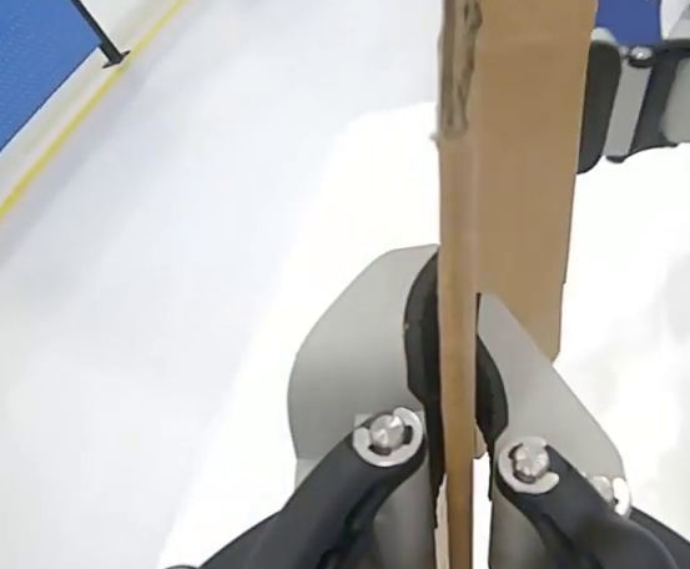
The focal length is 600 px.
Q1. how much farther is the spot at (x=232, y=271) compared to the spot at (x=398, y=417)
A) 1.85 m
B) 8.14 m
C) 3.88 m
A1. A

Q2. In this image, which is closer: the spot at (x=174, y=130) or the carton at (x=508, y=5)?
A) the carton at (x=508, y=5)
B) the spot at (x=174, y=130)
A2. A

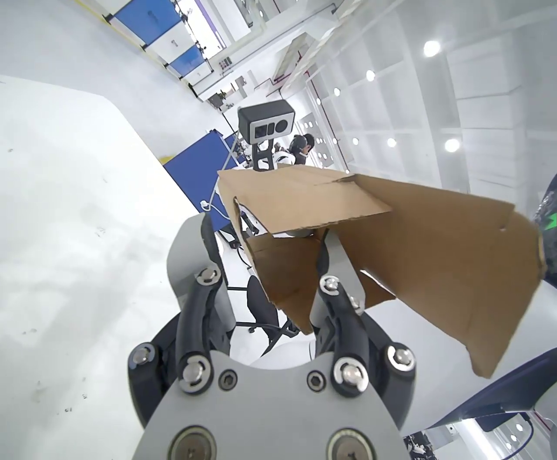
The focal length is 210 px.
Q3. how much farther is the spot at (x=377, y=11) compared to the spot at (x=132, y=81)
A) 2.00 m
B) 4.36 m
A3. A

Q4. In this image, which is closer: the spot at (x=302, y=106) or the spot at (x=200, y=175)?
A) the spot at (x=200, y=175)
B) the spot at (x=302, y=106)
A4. A

